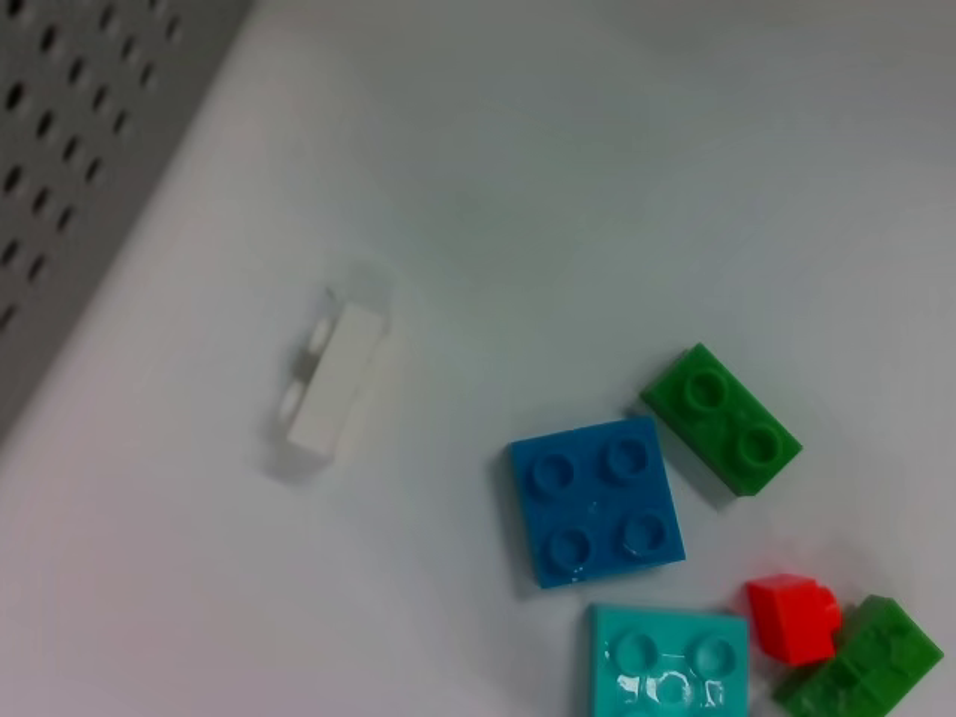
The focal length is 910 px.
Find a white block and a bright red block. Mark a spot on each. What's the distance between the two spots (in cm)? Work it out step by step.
White block: at (320, 418), depth ≈ 18.5 cm
Bright red block: at (798, 616), depth ≈ 18.3 cm
Difference in the image plane ≈ 10.4 cm
Depth difference = 18.5 - 18.3 = 0.2 cm
Distance = sqrt(difference in the image plane^2 + depth difference^2) = sqrt(10.4^2 + 0.2^2) = 10.4 cm
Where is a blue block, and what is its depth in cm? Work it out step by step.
Pixel: (592, 484)
Edge pixels: (582, 429), (612, 574)
Span in pixels = sqrt((612 - 582)^2 + (574 - 429)^2) = 148 px
Actual span ≈ 3.0 cm
Depth = focal length * actual span / span in pixels = 910 * 3.0 / 148 = 18.4 cm
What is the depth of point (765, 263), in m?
0.206
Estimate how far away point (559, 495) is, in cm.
18.7
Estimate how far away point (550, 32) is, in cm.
21.1
